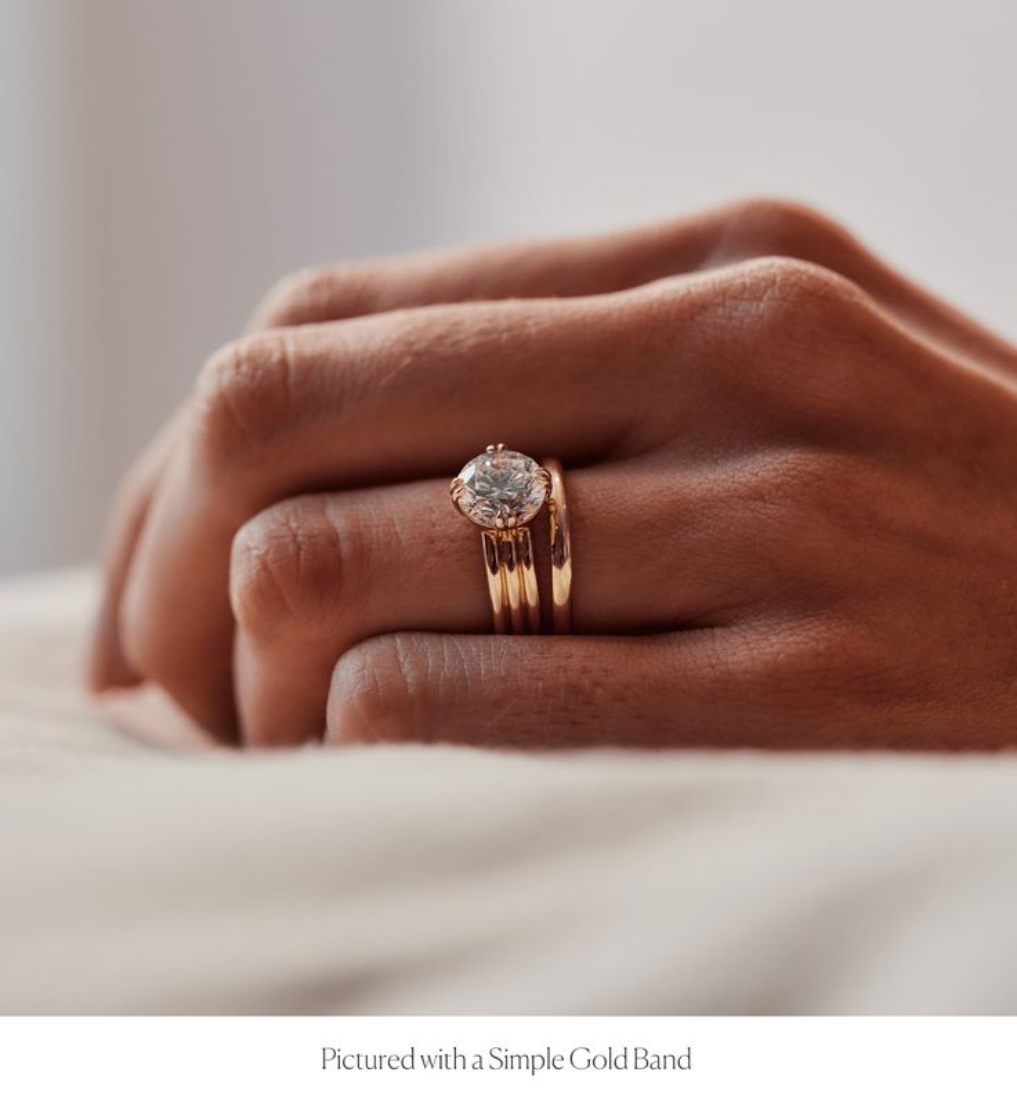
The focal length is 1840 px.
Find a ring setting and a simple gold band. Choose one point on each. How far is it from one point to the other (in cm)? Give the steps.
Ring setting: at (510, 536), depth ≈ 17.3 cm
Simple gold band: at (560, 549), depth ≈ 17.5 cm
Difference across the image ≈ 0.5 cm
Depth difference = 17.5 − 17.3 = 0.2 cm
Distance = √(difference across the image² + depth difference²) = √(0.5² + 0.2²) = 0.5 cm
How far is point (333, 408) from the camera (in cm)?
18.4
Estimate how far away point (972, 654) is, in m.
0.179
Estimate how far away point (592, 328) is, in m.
0.184
